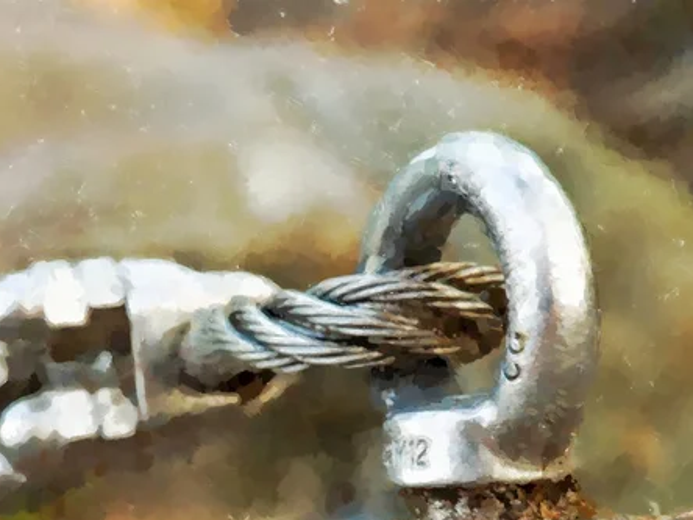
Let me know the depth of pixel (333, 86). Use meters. 0.283 m
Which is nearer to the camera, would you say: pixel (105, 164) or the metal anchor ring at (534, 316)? The metal anchor ring at (534, 316)
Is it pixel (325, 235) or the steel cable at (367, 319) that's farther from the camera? Pixel (325, 235)
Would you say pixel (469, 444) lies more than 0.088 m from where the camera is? Yes
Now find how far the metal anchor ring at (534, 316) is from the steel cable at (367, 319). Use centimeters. 2.8 cm
